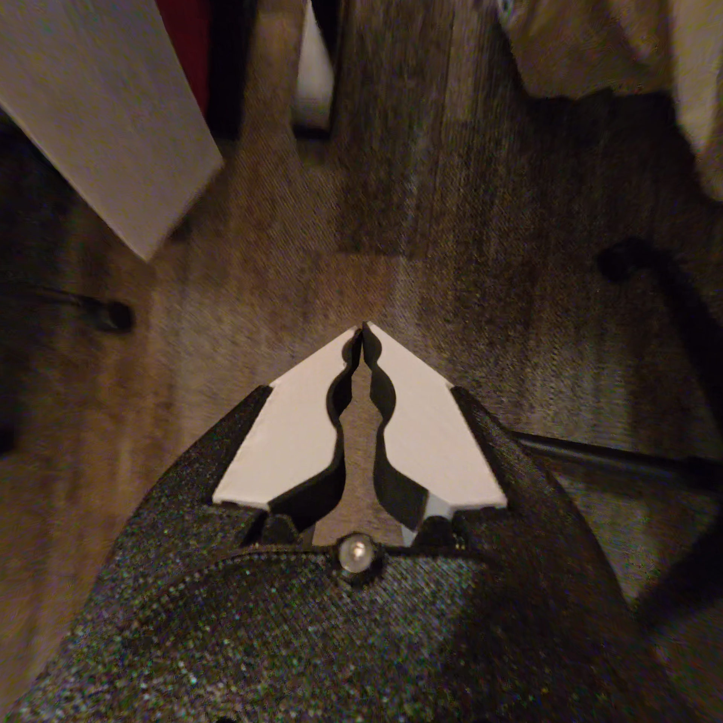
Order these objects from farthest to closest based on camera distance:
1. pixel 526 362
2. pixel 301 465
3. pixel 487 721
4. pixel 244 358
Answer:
pixel 244 358, pixel 526 362, pixel 301 465, pixel 487 721

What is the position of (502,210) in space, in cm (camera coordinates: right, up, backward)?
(27.0, 28.9, -58.0)

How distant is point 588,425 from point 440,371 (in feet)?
0.918

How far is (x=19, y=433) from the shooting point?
690 millimetres

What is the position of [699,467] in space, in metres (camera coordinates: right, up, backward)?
(0.542, -0.170, -0.487)

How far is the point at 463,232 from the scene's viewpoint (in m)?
0.587

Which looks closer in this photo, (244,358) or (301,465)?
(301,465)

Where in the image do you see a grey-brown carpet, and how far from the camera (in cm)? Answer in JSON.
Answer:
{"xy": [430, 219], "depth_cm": 59.6}

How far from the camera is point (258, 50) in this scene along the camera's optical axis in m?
0.644

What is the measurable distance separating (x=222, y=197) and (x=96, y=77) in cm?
31.0

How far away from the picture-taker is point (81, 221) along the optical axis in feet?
2.263

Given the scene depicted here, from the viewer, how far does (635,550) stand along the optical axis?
53.9 cm

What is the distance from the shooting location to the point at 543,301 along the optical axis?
56.7cm

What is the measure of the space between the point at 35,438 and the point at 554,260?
116.2 centimetres

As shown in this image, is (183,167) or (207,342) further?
(207,342)

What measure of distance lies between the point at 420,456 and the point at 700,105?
1.263 feet

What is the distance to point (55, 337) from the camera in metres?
0.686

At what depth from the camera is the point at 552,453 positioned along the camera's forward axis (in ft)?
1.796
